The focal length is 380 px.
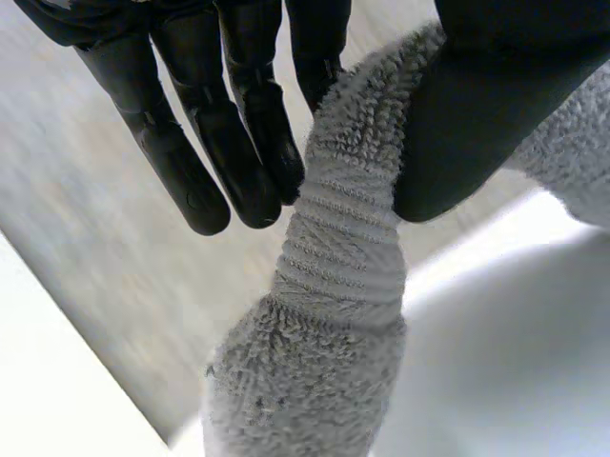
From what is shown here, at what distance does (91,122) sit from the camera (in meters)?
0.522

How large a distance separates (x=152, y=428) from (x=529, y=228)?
60.8 cm

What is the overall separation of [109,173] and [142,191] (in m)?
0.052

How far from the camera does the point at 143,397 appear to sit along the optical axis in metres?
0.563

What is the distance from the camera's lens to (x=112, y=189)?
21.00 inches

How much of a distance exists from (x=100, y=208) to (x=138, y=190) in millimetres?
60

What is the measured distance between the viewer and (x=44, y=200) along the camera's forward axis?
0.524m

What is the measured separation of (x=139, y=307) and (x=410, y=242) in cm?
41.8

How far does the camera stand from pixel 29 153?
51.6cm

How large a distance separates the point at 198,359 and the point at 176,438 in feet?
0.401

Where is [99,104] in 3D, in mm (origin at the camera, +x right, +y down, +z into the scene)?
(-289, -179, 520)

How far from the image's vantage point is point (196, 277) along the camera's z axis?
55.6 cm

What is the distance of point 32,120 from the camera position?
1.681ft

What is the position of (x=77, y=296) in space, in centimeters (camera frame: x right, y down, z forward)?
(-33.2, 9.5, 54.0)

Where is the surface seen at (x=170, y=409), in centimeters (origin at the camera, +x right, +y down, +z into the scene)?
(-20.8, 27.4, 57.0)

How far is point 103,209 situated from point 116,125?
0.401 feet

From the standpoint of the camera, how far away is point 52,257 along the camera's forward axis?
532 millimetres

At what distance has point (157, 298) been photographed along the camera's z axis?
55.4 cm
